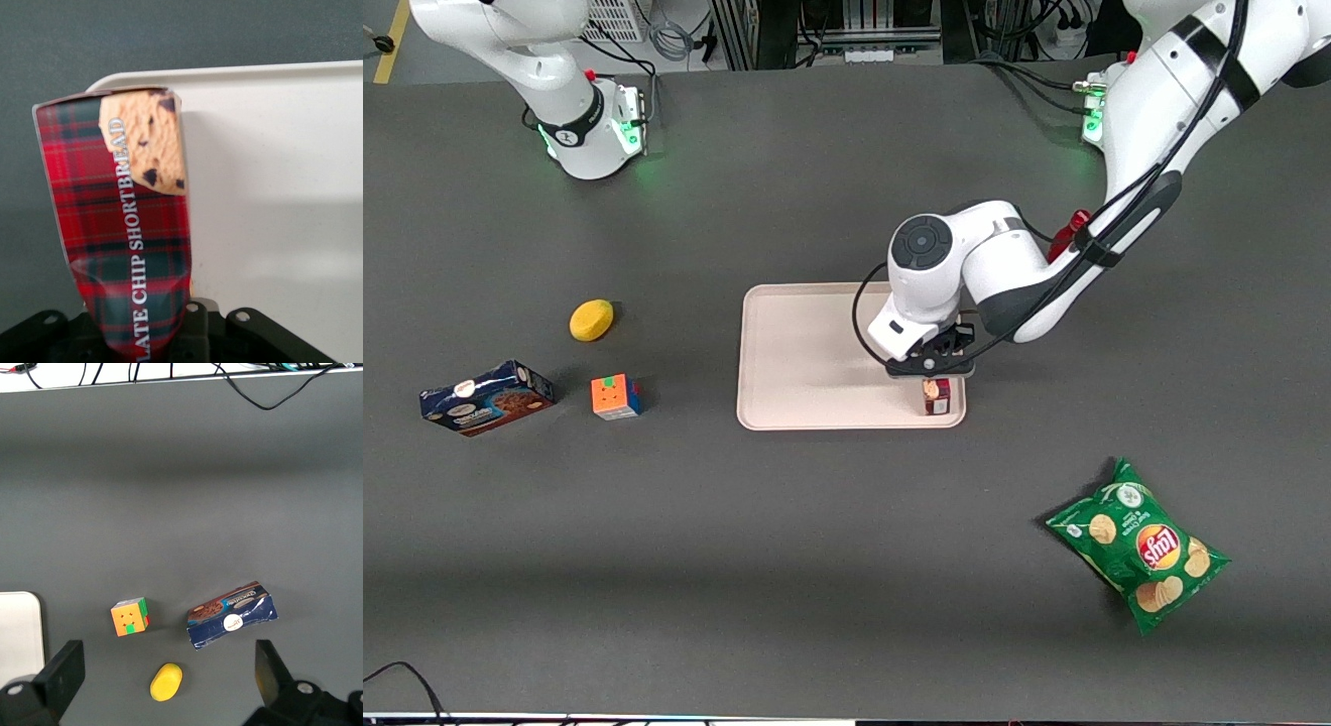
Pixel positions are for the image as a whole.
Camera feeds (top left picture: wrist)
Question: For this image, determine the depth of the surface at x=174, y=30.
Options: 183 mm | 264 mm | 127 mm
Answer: 183 mm

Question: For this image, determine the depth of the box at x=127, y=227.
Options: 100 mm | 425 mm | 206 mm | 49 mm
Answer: 100 mm

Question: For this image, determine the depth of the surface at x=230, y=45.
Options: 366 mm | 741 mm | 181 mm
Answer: 181 mm

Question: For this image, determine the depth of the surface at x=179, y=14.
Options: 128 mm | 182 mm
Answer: 182 mm

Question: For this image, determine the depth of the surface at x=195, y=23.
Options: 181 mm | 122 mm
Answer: 181 mm

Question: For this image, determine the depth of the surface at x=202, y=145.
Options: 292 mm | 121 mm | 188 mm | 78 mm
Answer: 188 mm

